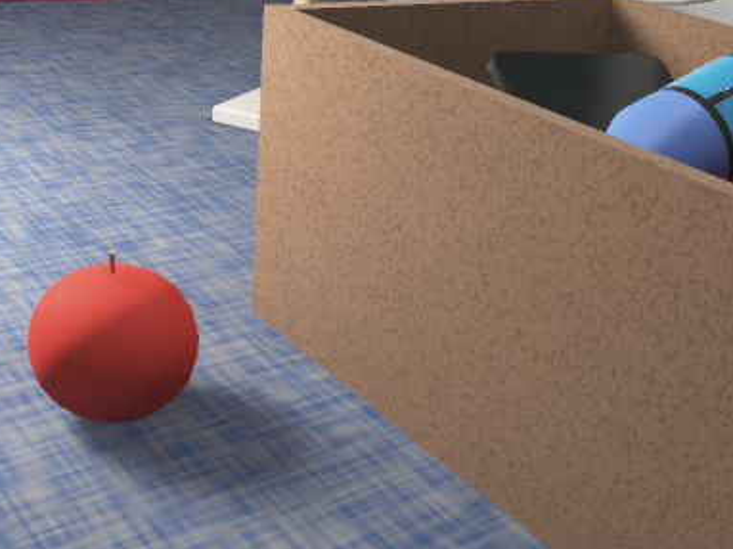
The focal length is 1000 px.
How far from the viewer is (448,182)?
41.8 centimetres

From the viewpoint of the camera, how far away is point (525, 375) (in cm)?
40.2

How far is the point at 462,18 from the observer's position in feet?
1.874

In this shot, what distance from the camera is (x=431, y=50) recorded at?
22.32 inches

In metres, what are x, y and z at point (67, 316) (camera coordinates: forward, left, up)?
(0.430, 0.127, -0.018)

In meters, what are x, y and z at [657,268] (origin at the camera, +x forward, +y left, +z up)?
(0.339, -0.099, 0.002)

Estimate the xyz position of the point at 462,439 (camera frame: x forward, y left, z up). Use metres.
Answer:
(0.443, -0.043, -0.074)

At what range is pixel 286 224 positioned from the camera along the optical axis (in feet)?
1.731

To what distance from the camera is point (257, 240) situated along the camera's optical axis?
555 millimetres

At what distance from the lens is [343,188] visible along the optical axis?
0.479m

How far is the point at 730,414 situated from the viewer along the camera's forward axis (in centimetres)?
32.6

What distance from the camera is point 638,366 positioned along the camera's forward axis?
354 mm
